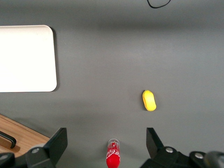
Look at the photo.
In this image, the depth of the bottle seen at (112, 156) is roughly 48.9 centimeters.
Out of the spot at pixel (36, 159) and the spot at pixel (79, 75), the one further from the camera is the spot at pixel (79, 75).
The camera is separated from the spot at pixel (7, 58) by 55.3 centimeters.
